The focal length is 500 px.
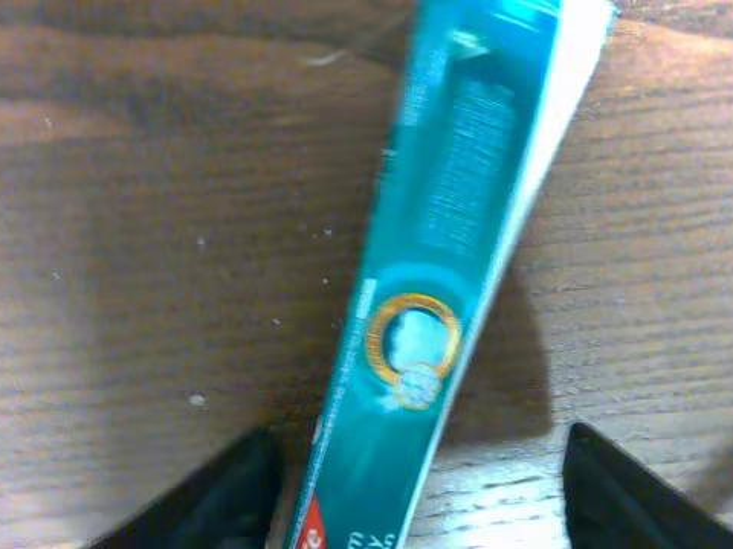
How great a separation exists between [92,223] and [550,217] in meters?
0.089

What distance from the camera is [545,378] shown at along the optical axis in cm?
10.1

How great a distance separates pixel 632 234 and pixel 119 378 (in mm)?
107

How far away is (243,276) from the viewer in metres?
0.099

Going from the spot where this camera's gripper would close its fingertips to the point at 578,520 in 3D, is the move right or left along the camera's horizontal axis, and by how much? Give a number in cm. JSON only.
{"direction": "right", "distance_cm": 2.3}

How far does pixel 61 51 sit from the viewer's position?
94 millimetres

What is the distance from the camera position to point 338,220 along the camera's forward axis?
98 millimetres

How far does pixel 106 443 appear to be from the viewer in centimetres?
10.1

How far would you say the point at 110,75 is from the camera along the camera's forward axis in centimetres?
9.5

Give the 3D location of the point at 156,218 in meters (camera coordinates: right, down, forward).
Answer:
(-0.039, -0.011, 0.097)

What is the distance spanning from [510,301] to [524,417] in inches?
0.99

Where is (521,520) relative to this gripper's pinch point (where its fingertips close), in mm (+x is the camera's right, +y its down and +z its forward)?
(26, 20, 9)

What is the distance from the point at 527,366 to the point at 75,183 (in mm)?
95

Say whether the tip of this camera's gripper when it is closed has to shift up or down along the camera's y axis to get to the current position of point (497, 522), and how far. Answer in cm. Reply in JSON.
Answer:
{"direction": "down", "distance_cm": 2.0}

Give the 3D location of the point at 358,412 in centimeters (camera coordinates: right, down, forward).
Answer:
(-0.1, 2.2, 7.8)

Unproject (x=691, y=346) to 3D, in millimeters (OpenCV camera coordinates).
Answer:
(70, 16, 101)

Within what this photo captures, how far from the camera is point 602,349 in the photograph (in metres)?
0.101

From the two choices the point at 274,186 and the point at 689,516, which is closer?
the point at 689,516

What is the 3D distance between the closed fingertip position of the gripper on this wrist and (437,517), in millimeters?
21

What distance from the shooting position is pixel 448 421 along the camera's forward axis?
4.01 inches

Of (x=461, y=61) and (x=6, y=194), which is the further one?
(x=6, y=194)

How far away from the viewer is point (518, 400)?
4.00 inches

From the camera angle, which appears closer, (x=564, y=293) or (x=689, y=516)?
(x=689, y=516)

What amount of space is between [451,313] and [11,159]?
0.085 metres

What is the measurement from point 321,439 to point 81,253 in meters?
0.058
